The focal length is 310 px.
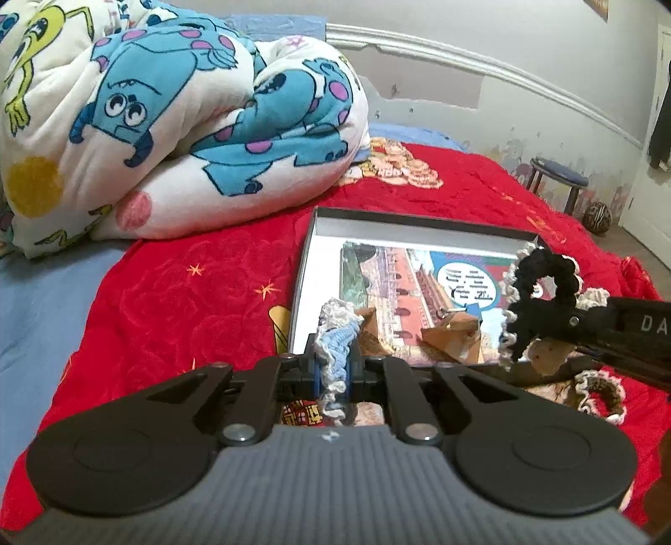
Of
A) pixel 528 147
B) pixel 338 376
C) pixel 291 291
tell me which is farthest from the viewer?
pixel 528 147

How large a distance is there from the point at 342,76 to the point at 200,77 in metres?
0.22

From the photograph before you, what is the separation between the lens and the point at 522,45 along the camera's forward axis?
3.341ft

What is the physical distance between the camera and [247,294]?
0.30 m

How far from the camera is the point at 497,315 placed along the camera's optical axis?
0.985 feet

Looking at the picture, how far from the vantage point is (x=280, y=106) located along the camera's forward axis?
377 millimetres

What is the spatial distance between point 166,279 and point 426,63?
4.167ft

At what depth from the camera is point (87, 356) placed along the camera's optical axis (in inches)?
8.18

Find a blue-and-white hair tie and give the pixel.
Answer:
(336, 336)

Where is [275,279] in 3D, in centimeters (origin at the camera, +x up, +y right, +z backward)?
(-1.3, -5.9, -32.8)

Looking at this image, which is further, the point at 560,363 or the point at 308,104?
the point at 308,104

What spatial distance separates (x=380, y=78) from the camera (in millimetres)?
1067

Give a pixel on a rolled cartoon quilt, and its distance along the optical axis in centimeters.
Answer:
(168,126), 31.4 centimeters

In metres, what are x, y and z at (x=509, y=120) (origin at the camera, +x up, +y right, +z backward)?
(0.733, 0.895, -1.260)

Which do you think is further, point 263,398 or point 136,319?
point 136,319

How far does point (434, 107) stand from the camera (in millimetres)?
1174

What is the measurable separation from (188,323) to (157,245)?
15.5cm

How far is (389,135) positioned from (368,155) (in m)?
0.28

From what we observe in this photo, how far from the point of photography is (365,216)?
38.1cm
